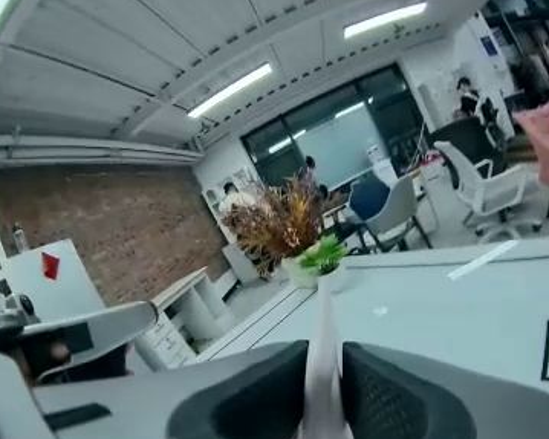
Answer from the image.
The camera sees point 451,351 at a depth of 158 mm.
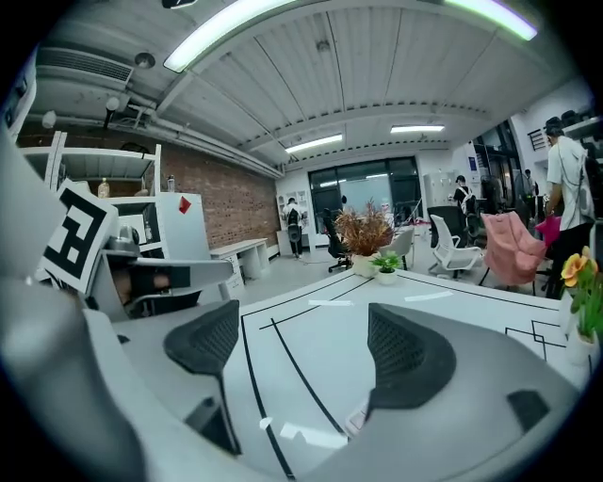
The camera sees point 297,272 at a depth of 2714 mm.
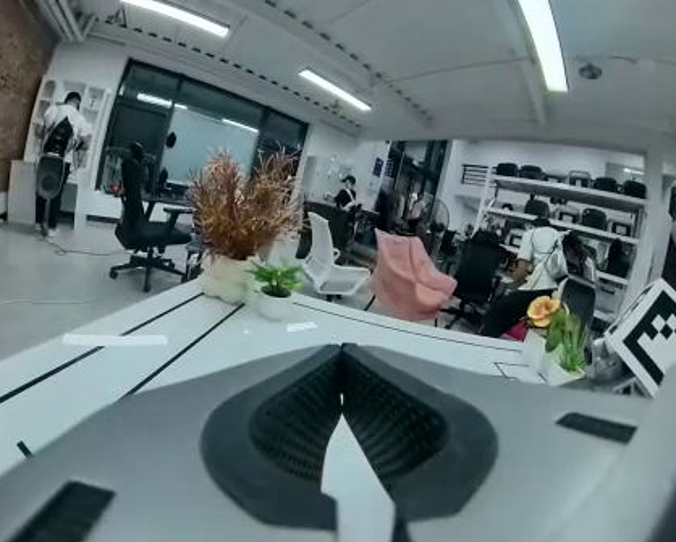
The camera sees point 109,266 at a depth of 1759 mm.
